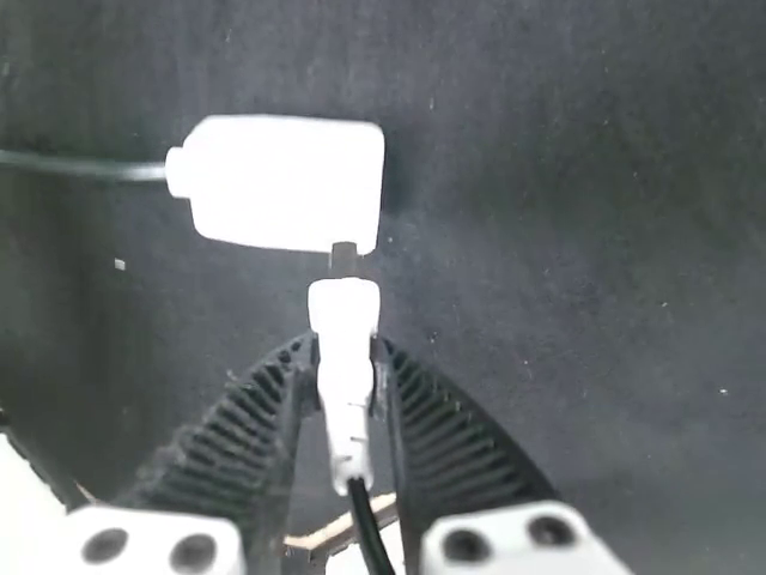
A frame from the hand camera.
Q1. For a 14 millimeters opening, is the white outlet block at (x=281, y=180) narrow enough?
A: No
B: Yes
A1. A

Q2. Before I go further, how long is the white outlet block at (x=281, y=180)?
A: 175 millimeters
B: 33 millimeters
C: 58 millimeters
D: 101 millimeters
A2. C

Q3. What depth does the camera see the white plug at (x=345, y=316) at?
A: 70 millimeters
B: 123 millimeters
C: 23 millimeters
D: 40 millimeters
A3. B

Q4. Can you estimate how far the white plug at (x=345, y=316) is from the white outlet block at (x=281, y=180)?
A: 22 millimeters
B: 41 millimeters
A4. B

